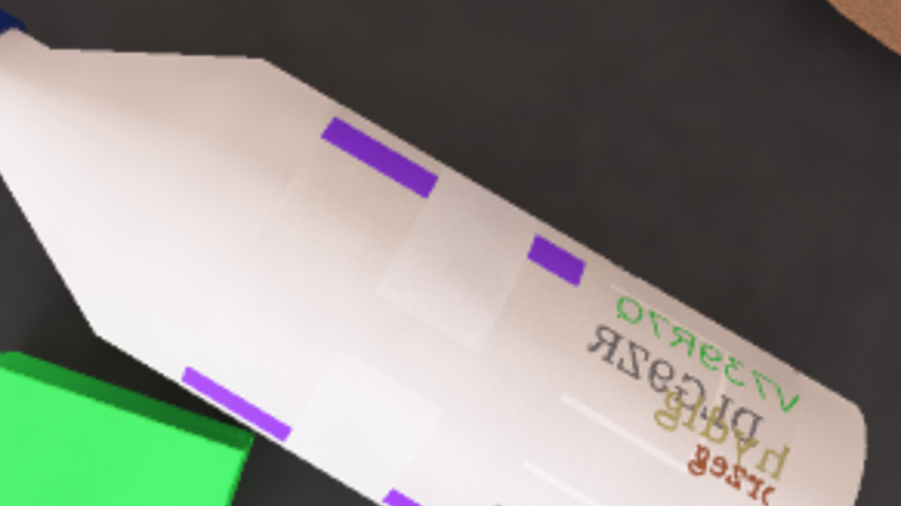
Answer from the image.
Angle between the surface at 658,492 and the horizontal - 5 deg
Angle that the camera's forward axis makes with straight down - 5 deg
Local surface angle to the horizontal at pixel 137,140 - 29 deg
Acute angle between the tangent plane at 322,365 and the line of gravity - 64 deg
